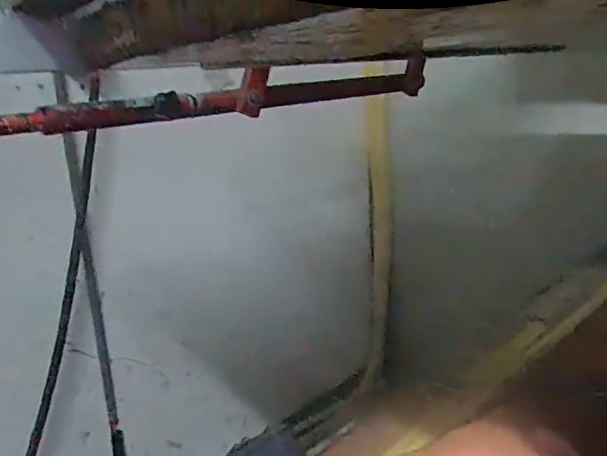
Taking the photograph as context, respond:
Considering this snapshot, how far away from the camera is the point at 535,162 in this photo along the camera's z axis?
1493 millimetres

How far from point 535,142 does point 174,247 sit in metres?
1.073

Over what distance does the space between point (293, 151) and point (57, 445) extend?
3.233 feet

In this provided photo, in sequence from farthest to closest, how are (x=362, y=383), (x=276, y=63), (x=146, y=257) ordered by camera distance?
(x=362, y=383)
(x=146, y=257)
(x=276, y=63)

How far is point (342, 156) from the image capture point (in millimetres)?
1654

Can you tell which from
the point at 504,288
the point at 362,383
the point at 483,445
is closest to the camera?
the point at 483,445

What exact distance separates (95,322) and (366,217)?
3.207 feet

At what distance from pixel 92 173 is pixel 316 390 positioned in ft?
3.732

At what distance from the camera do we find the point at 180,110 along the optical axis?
1.732ft

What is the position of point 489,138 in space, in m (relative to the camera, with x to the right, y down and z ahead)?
(0.578, -0.277, 1.554)

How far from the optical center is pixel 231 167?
4.615 feet

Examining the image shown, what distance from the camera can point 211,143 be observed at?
133.9 cm

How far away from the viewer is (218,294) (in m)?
1.462

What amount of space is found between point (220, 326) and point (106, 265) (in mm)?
426

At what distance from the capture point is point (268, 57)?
0.588m

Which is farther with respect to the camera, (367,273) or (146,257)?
(367,273)

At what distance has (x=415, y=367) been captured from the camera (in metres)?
1.891

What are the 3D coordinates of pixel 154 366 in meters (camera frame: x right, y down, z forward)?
(-0.395, 0.367, 1.347)

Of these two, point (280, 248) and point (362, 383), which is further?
point (362, 383)

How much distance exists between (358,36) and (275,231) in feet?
3.136

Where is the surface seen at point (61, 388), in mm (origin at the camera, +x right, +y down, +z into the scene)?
(-538, 357, 1139)

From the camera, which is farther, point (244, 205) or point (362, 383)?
point (362, 383)

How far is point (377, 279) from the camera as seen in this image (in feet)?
6.176
